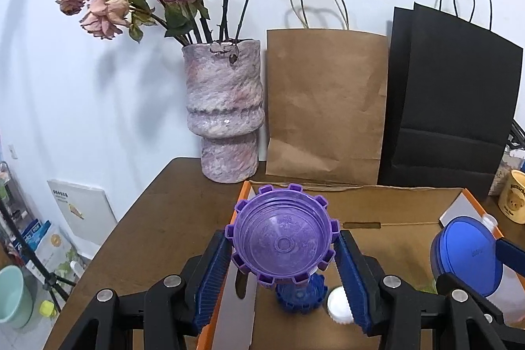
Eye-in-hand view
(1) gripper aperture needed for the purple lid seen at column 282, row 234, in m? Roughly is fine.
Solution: ~0.05 m
